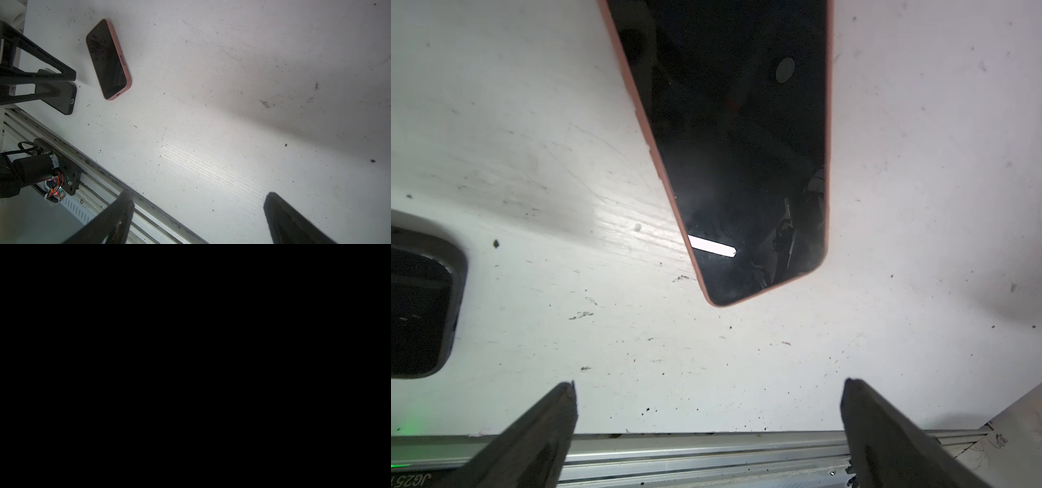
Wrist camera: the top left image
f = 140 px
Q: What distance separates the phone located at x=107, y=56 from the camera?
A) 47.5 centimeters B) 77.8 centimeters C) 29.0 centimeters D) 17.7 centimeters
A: C) 29.0 centimeters
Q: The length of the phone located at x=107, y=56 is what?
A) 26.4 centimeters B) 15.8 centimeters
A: B) 15.8 centimeters
